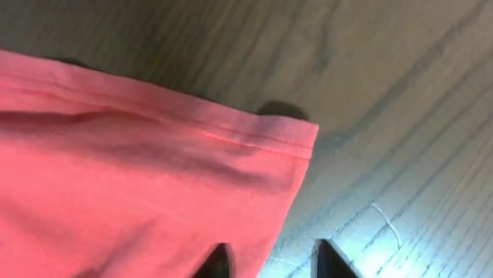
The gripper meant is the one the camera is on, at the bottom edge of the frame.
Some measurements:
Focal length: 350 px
Say whether the cloth seen at (x=105, y=174) is less than 0.2 m from the pincer tips. Answer yes or no.
Yes
